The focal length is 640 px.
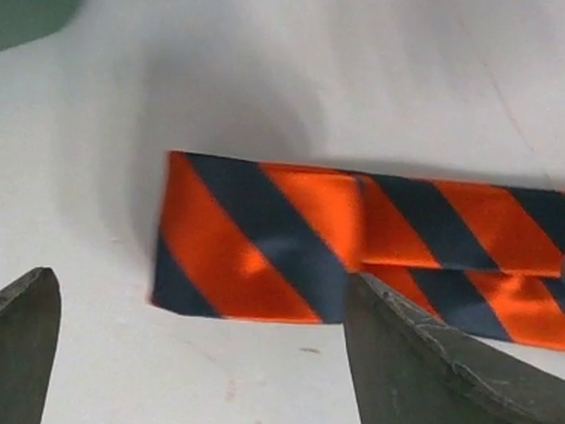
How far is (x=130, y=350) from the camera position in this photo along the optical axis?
25.2 cm

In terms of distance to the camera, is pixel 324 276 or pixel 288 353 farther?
pixel 288 353

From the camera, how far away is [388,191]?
0.260 metres

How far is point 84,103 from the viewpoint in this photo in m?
0.251

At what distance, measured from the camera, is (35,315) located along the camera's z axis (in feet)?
0.410

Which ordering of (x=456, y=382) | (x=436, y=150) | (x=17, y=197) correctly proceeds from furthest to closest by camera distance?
(x=436, y=150)
(x=17, y=197)
(x=456, y=382)

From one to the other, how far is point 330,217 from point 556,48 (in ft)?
0.446

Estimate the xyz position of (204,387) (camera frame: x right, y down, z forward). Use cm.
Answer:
(-3.2, 7.1, 25.7)

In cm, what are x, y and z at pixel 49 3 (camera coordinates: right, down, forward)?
(-8.0, -7.2, 21.2)

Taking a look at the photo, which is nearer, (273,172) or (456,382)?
(456,382)

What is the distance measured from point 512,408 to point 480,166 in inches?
8.31

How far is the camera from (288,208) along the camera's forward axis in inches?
8.43

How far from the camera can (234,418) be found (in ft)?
0.848

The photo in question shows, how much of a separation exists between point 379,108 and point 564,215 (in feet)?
0.280

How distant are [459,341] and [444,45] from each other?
0.641 ft

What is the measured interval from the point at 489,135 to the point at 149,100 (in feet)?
0.462

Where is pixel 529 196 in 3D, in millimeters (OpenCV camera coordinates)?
(99, -6, 272)

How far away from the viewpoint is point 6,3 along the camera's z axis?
0.629 feet

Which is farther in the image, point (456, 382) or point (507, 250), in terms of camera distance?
point (507, 250)

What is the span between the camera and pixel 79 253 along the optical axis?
0.250 meters

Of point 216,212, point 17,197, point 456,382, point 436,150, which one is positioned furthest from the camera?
point 436,150

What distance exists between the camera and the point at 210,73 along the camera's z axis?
10.21 inches

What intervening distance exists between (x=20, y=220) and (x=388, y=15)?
0.565 ft
